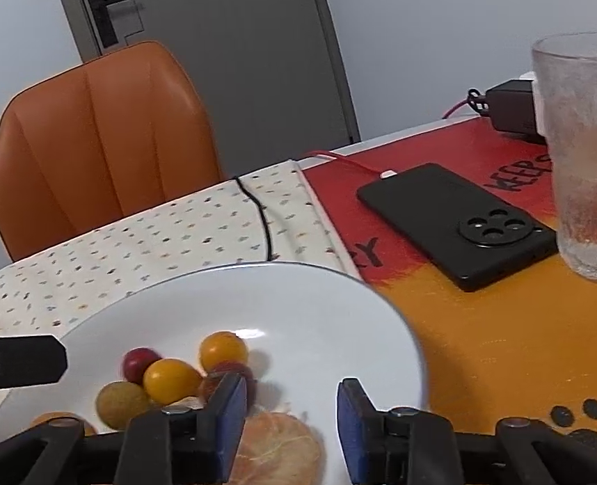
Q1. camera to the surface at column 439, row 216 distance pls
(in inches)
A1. 13.8 in

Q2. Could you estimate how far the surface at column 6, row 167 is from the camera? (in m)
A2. 0.903 m

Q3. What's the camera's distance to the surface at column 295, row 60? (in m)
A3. 1.865 m

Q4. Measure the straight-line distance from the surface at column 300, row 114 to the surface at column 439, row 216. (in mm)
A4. 1675 mm

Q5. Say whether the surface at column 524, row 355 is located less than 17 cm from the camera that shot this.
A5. Nope

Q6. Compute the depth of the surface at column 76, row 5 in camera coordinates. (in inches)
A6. 62.0 in

